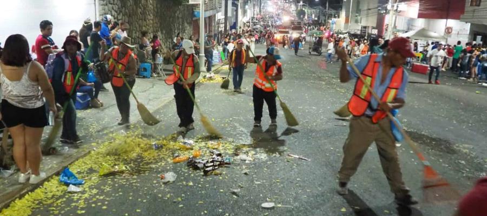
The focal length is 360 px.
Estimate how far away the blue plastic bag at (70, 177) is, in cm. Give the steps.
Endpoints: (63, 169), (82, 184)
Physical size ≈ 30.0 cm
Size in the image = √((82 − 63)² + (184 − 169)²) = 24 px
Distance = focal length × physical size / size in the image = 360 × 30.0 / 24 = 450.0 cm
